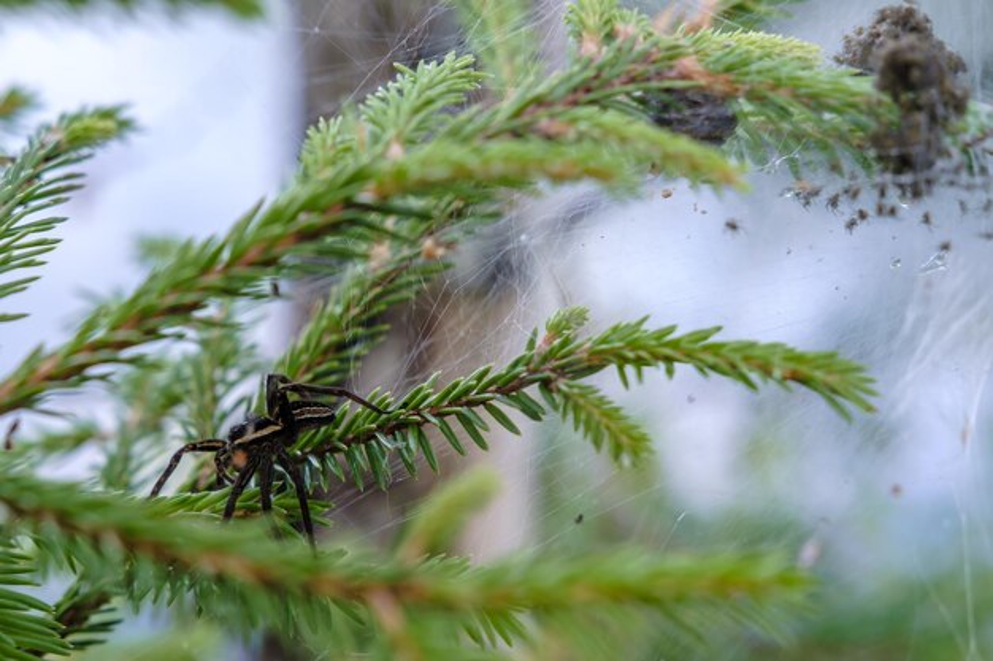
The camera sees the spruce branch at column 568, row 393 at a depth of 269 mm.
Along the camera's viewing axis, the spider at column 267, row 444 is 264 mm out.
